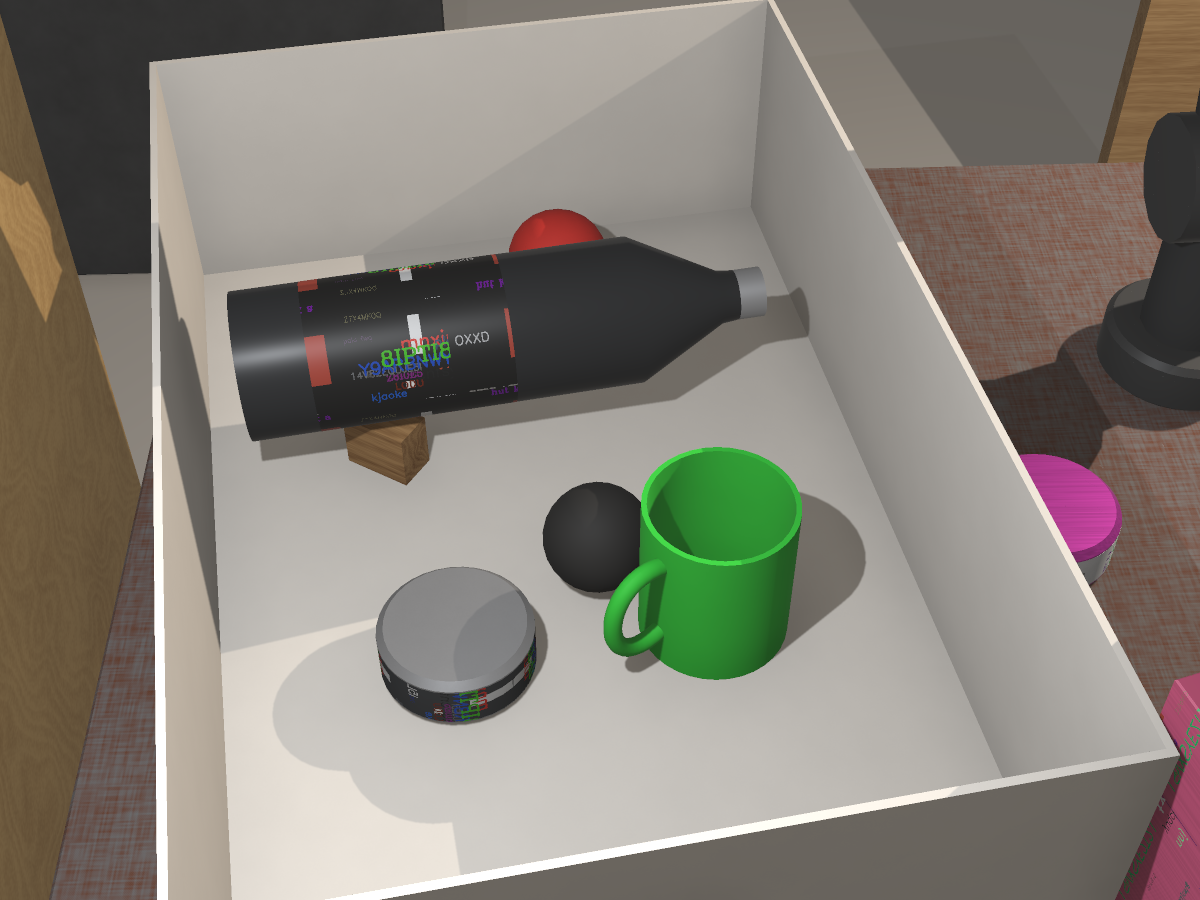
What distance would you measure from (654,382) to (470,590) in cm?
23.1

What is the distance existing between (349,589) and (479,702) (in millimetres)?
123

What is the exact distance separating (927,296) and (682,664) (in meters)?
0.235

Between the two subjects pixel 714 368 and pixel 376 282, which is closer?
pixel 376 282

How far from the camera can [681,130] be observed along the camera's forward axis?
1.109m

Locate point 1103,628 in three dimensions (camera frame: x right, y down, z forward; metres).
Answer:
(0.215, 0.076, 0.685)

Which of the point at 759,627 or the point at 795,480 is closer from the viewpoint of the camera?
the point at 759,627

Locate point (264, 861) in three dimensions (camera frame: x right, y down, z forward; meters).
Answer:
(-0.166, 0.203, 0.795)

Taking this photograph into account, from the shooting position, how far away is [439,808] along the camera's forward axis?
0.816 m

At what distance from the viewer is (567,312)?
2.992 feet

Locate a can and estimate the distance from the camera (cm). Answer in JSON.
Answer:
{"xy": [456, 644], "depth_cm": 84.5}

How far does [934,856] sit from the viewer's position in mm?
659

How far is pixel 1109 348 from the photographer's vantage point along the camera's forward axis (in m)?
1.033

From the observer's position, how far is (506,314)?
0.908 meters

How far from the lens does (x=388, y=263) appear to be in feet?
3.686

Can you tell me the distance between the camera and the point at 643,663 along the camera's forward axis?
88.0 cm

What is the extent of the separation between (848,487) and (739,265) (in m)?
0.219

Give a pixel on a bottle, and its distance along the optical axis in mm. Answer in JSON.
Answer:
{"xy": [472, 332], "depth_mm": 905}

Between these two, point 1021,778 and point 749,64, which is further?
point 749,64
